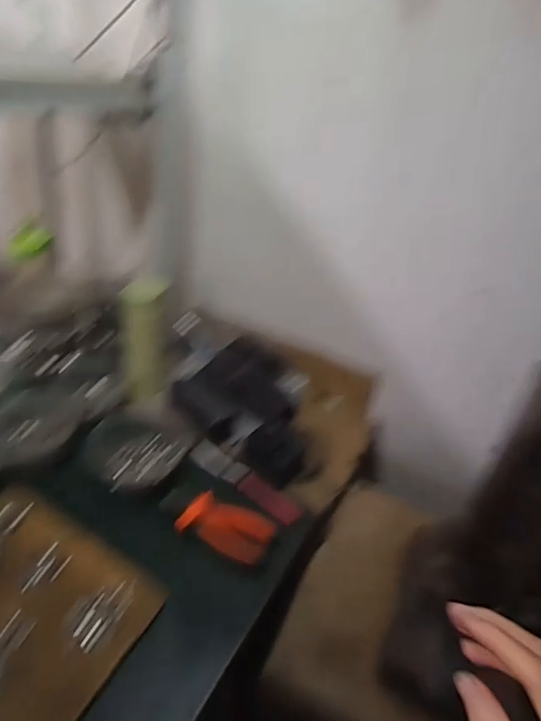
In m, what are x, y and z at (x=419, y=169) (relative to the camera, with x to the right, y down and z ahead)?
(0.201, -0.261, 0.603)

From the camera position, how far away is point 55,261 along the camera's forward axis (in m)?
0.970

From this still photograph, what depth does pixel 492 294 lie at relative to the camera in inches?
23.85

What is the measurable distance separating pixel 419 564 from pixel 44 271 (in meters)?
0.897

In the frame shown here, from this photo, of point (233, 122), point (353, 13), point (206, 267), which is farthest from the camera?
point (206, 267)

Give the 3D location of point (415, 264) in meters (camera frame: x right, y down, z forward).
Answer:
(0.204, -0.140, 0.643)

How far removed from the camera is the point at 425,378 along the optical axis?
661 mm

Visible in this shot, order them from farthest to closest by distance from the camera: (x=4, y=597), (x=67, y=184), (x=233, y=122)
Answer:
1. (x=67, y=184)
2. (x=233, y=122)
3. (x=4, y=597)

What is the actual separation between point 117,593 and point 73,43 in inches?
35.91

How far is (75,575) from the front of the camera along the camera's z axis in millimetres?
515

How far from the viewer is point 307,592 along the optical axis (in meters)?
0.573

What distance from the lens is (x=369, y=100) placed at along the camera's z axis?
0.602 metres

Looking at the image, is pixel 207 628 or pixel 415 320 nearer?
pixel 207 628

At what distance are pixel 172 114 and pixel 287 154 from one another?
0.195 m

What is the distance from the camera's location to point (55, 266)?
0.974m

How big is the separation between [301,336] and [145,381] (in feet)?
0.911

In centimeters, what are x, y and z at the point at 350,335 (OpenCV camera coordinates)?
(12.5, -4.3, 72.6)

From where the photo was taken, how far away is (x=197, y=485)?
0.620m

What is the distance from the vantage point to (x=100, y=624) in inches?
18.85

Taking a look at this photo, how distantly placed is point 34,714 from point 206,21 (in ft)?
2.758

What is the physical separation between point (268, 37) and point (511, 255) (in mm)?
452

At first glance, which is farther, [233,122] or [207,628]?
[233,122]

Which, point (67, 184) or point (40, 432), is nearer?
point (40, 432)
